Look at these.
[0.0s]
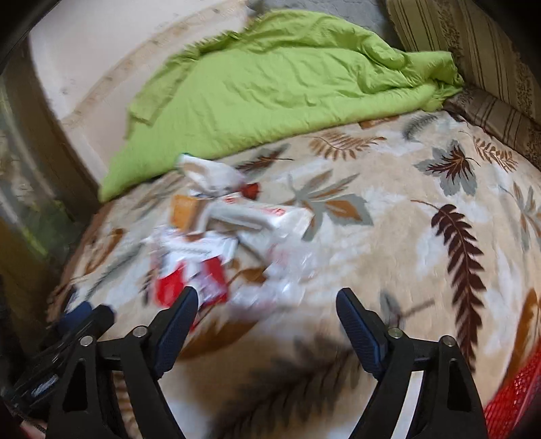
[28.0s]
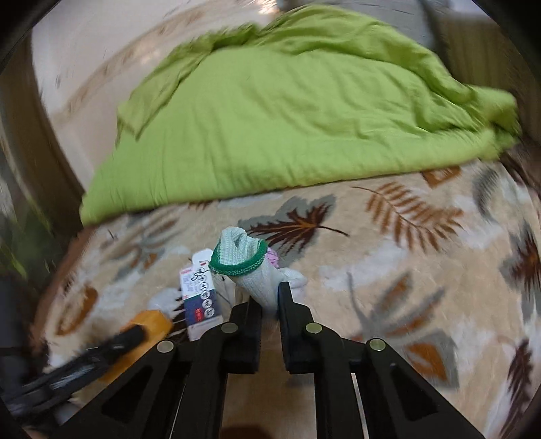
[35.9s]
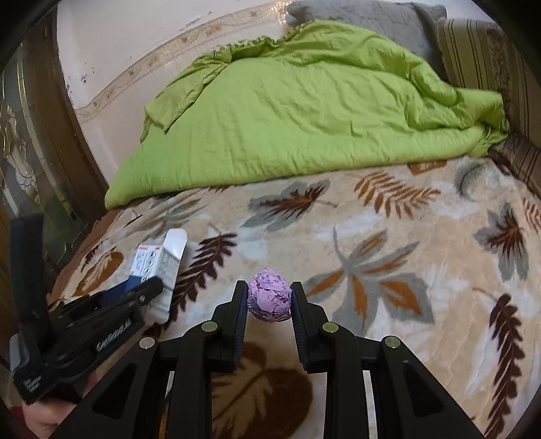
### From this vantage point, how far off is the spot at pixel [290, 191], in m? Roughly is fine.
approx. 0.37 m

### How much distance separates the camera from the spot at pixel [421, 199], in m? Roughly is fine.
approx. 0.25 m

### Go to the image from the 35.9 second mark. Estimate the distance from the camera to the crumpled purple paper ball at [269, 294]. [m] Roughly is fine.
approx. 0.11 m

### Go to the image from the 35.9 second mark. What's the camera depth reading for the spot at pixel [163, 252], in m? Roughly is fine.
approx. 0.20 m

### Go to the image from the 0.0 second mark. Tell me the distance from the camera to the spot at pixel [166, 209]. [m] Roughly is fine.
approx. 0.35 m

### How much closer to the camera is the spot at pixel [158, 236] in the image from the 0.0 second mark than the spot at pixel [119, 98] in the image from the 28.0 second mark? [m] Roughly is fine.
0.29 m

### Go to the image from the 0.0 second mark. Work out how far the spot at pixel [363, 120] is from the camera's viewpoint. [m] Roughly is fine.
approx. 0.41 m

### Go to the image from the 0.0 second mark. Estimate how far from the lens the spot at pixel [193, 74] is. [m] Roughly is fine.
approx. 0.48 m

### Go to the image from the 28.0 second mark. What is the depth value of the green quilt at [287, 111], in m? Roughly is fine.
approx. 0.35 m

